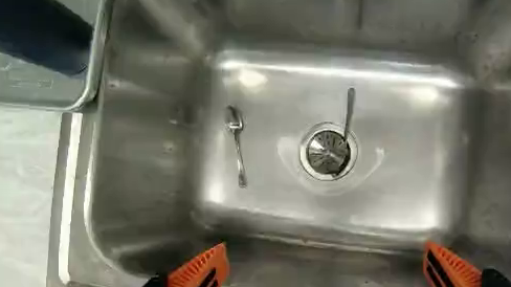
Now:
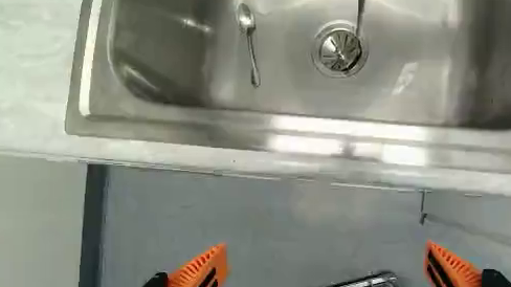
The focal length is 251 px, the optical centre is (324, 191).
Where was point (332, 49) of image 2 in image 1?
[321, 150]
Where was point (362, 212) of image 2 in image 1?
hidden
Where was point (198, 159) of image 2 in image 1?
out of view
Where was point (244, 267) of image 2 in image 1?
out of view
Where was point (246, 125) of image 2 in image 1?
out of view
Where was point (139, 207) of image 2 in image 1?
hidden
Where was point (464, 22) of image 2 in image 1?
[454, 127]
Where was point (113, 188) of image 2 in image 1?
hidden
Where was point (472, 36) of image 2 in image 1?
[462, 142]
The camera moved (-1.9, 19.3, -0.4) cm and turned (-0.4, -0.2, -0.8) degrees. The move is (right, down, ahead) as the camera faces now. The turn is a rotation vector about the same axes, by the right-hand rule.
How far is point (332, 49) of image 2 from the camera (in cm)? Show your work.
Same point in image 1: (321, 150)
Lens distortion: small
Corrected for the turn = (321, 150) rotated by (0.4, 0.2, 0.8) degrees = (322, 148)
Shift in y = 148 - 49 = 99 px
Pixels from centre = 148 - 191 = -43 px
Depth = (focal length * move down - pixels from centre * move ahead) / shift = (251 * 19.3 - (-43) * (-0.4)) / 99 = (4844.3 - 17.2) / 99 = 4827.1 / 99 = 48.8 cm
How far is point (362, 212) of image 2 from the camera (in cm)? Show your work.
Same point in image 1: hidden, so can't triangulate
Depth by eye ~ 110.6 cm
